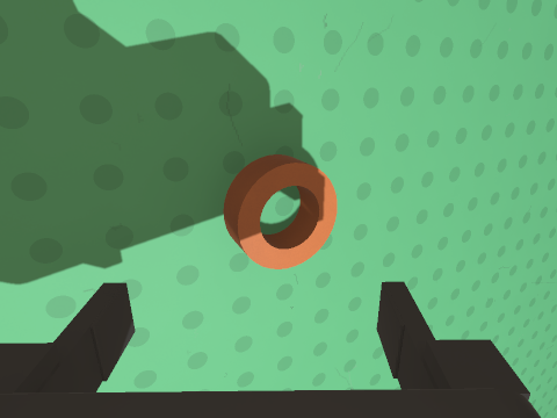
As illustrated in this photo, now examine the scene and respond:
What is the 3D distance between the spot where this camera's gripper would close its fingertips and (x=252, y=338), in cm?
8.8

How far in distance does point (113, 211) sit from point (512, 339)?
409 millimetres

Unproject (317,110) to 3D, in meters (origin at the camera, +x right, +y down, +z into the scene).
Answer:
(0.020, -0.049, 0.184)

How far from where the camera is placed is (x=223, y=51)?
0.154m

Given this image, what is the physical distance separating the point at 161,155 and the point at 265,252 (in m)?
0.063

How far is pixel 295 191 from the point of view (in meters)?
0.193

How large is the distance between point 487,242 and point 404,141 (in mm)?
142

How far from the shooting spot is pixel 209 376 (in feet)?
0.680

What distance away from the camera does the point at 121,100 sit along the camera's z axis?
0.144 metres

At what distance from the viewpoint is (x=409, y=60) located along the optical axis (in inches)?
7.84

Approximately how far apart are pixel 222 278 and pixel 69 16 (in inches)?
4.94

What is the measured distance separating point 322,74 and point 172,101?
7.3 centimetres

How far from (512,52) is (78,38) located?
0.822 ft

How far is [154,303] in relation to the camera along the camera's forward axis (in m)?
0.178

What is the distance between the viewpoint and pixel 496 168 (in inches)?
10.54

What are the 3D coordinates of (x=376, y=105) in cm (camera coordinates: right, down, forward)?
(5.4, -5.7, 19.9)

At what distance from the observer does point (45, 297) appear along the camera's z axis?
155mm

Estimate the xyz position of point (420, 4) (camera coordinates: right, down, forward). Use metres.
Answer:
(0.075, -0.108, 0.191)

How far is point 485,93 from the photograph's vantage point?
0.236 m
